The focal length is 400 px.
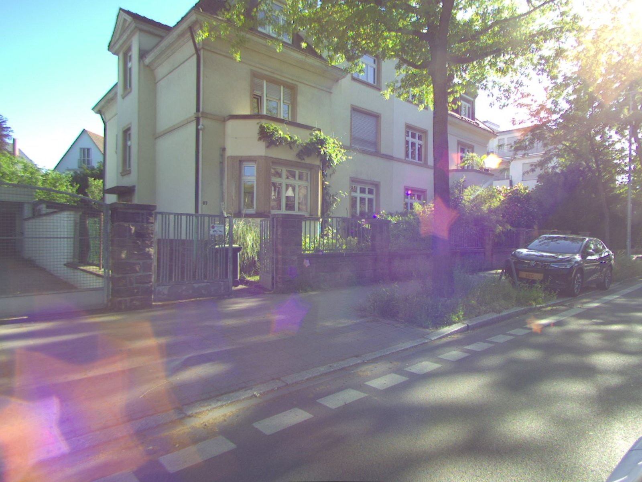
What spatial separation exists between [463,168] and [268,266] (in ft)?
54.7

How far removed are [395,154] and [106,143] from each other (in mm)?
15723

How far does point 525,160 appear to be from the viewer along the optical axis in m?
38.9

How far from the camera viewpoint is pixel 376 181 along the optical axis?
18.9 meters

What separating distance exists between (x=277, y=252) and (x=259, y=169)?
15.8ft

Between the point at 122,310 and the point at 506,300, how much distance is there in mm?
7420

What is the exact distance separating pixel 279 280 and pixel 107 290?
3.55 m

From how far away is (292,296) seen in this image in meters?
8.67

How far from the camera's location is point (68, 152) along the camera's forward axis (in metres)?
54.3

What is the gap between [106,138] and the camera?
2227 cm

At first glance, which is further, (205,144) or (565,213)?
(565,213)

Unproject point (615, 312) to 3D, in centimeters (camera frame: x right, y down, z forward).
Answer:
(611, 143, 808)

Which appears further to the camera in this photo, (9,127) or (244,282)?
(9,127)

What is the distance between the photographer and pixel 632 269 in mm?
14760

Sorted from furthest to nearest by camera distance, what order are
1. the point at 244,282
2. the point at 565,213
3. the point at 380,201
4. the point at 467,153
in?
the point at 565,213
the point at 467,153
the point at 380,201
the point at 244,282

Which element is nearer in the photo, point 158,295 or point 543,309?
point 158,295

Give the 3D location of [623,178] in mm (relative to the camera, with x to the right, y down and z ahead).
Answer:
(23563, -4688, 30161)

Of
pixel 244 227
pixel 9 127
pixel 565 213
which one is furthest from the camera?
pixel 9 127

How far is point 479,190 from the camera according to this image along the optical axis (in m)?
20.9

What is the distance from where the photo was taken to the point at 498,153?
4106 cm

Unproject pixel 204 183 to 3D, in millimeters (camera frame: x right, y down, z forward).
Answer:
(-3822, -1824, 13286)

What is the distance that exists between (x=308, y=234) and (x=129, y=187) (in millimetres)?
7515

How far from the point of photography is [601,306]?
28.8ft
